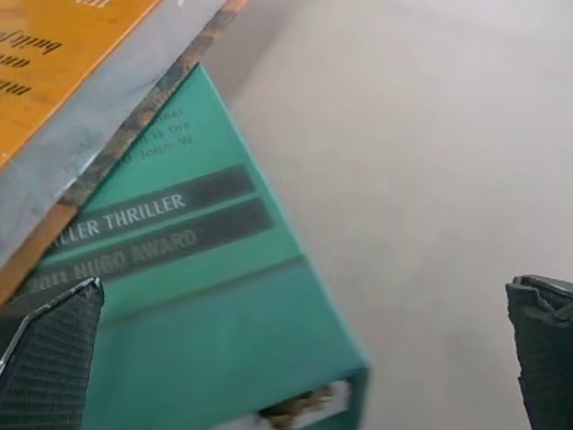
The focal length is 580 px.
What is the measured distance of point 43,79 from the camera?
0.121 m

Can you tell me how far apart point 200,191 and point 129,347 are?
0.041m

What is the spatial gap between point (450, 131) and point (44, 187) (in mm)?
110

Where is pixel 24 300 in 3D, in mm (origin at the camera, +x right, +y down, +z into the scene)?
(-38, 12, 81)

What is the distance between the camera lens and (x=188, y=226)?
0.403 feet

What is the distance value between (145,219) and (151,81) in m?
0.046

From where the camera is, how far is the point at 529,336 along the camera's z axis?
0.094m

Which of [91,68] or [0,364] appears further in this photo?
[91,68]

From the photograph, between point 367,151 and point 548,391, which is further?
point 367,151

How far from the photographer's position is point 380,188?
15.4 centimetres

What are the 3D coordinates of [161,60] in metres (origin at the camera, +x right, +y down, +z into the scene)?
(-0.033, -0.041, 0.155)

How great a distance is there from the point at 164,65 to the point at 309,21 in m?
0.072

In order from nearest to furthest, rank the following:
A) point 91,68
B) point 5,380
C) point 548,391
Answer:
point 5,380 < point 548,391 < point 91,68

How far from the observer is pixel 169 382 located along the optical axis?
0.097 meters

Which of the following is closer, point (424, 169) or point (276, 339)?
point (276, 339)

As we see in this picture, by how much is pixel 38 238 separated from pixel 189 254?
33mm

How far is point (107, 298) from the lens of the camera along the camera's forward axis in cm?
11.1

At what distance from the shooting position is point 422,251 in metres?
0.139

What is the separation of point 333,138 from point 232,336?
0.083 metres

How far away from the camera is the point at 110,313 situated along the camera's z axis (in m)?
0.108

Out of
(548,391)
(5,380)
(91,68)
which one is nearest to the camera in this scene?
(5,380)

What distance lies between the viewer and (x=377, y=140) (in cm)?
16.7

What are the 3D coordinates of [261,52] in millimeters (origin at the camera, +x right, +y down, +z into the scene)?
(-9, -55, 199)
